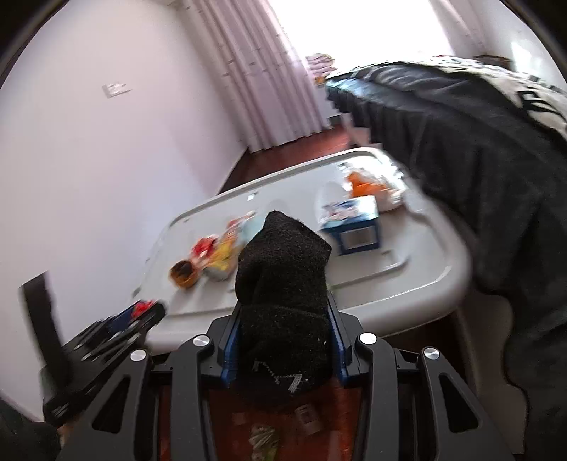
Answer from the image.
<question>Compute the depth of the spot at pixel 209,117 in camera coordinates. A rough figure will do.</question>
<answer>57in</answer>
<question>in the picture how much farther away the spot at pixel 169,156 is than the black sock at 284,284
A rough figure will do.</question>
<answer>35in</answer>
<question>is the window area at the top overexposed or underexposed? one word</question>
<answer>overexposed</answer>
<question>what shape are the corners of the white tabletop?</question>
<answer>rounded</answer>
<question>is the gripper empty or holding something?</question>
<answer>holding something</answer>
